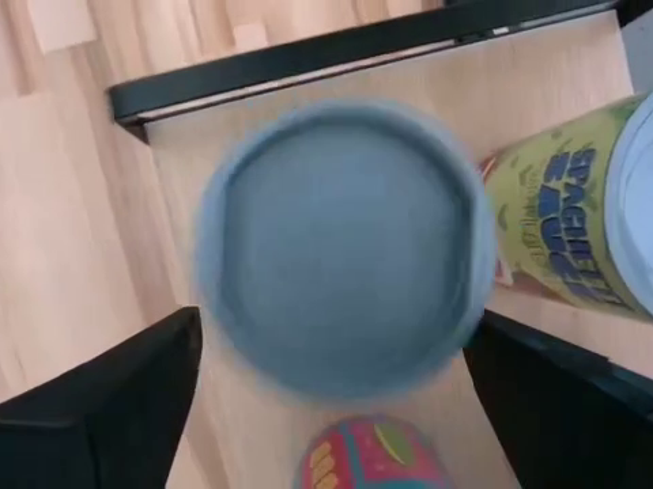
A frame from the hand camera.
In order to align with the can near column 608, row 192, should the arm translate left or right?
Right.
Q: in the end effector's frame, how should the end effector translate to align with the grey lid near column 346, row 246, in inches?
Right by 0.0 inches, then up by 0.8 inches.
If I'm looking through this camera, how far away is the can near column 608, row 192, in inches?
3.8 inches.
